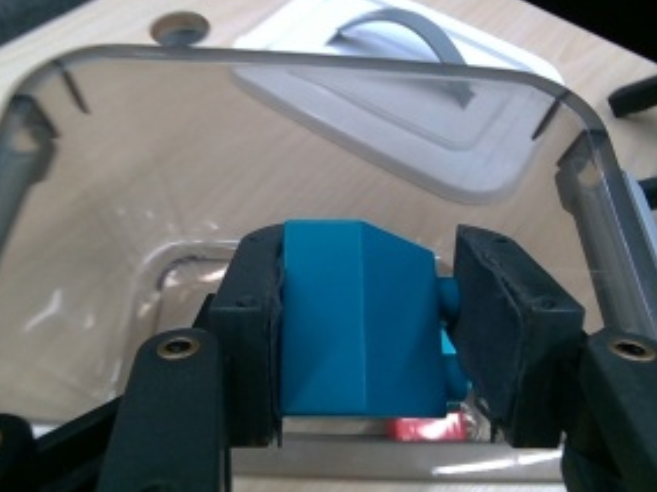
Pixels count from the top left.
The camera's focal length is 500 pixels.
[request] How far into the scene is the surface at [149, 312], counting from the camera?
[reply] Maybe 0.287m.
[request] Locate the blue block and estimate the distance from the camera (m). If something is missing from the image, reply "N/A".
[reply] [362, 317], 0.090m
